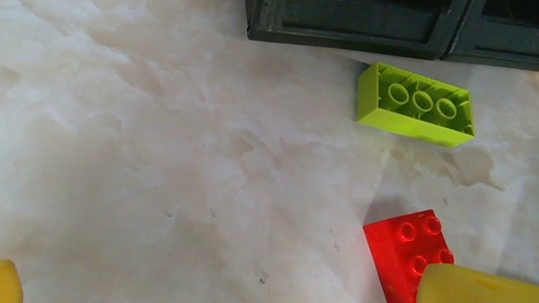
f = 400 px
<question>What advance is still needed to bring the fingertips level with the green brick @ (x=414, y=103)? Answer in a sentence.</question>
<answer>The green brick @ (x=414, y=103) lies ahead of the gripper tips, along the gripper axis, by 14.2 cm.</answer>
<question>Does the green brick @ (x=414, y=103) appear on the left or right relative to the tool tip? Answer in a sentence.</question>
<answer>Compared with the jaws, the green brick @ (x=414, y=103) is off to the right.</answer>
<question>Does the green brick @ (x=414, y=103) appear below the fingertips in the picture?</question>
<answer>No.</answer>
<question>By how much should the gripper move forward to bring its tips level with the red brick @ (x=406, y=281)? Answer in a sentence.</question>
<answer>Measured along the approach axis, the fingertips are short of the red brick @ (x=406, y=281) by 6.8 cm.</answer>
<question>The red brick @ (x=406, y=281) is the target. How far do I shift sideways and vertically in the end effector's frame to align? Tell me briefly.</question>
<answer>You'd move 8.7 cm to the right and 7.0 cm down.</answer>
